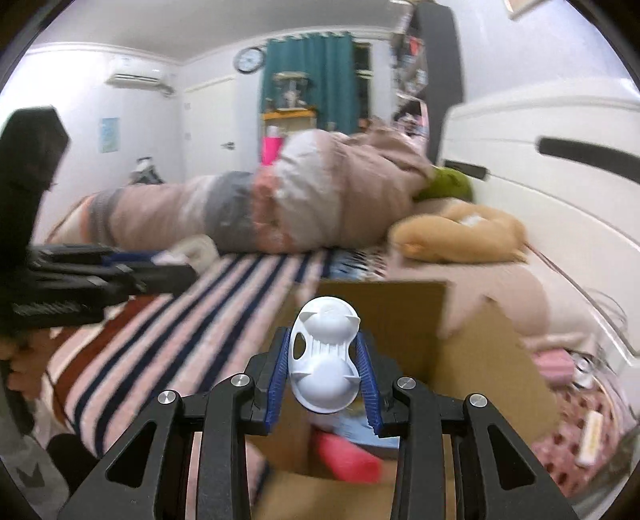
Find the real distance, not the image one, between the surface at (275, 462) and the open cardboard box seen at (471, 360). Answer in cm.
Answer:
about 17.6 cm
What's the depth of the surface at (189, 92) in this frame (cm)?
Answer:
about 243.0 cm
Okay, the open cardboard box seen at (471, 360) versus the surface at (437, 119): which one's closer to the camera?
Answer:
the open cardboard box seen at (471, 360)
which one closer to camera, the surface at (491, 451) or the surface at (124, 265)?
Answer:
the surface at (491, 451)
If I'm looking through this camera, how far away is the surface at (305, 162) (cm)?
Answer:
about 58.5 cm
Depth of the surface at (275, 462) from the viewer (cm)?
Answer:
about 13.6 cm
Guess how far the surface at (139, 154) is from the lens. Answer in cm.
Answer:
about 208.8 cm
